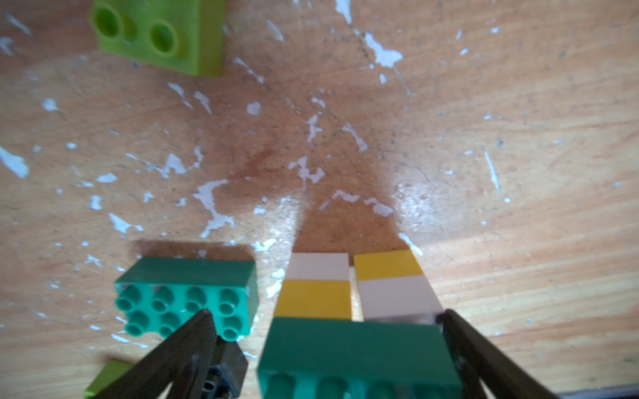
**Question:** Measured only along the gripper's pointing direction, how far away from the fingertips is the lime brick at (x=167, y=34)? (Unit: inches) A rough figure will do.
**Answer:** Around 1 inch.

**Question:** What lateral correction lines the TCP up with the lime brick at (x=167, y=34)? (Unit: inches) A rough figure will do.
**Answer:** 2 inches to the left.

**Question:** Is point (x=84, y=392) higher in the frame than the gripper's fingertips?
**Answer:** No.

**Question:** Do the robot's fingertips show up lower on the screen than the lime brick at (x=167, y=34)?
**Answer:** Yes.

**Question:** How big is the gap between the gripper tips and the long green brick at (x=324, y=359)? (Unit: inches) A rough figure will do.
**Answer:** Around 1 inch.

